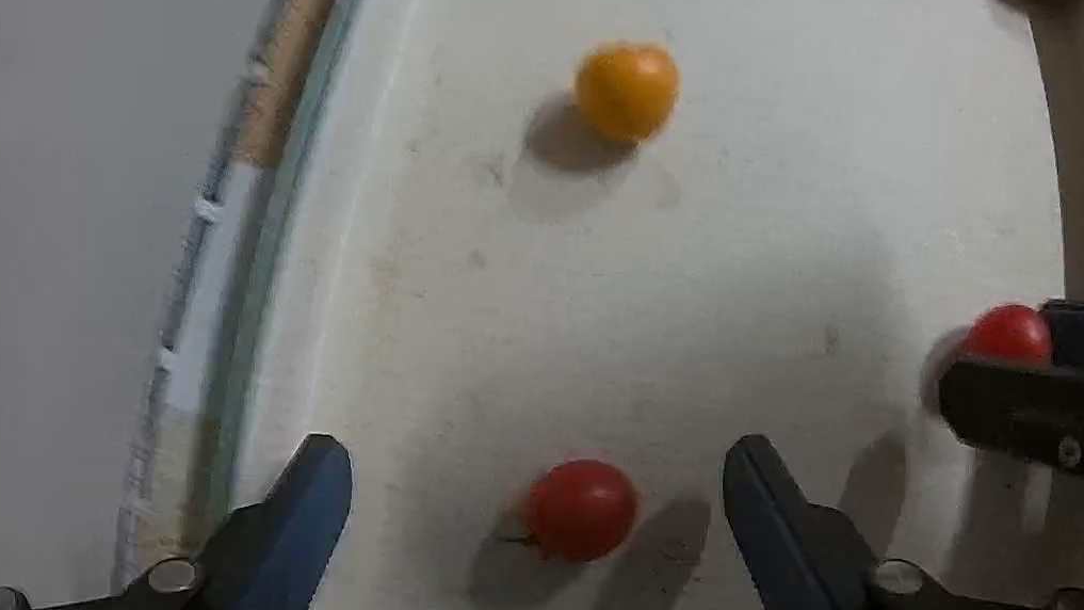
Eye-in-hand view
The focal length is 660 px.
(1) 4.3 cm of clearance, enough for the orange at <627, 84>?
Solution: Yes.
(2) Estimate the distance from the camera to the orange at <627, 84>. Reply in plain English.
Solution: The depth is 12.9 cm.
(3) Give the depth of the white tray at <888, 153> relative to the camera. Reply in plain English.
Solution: Maybe 14.6 cm.
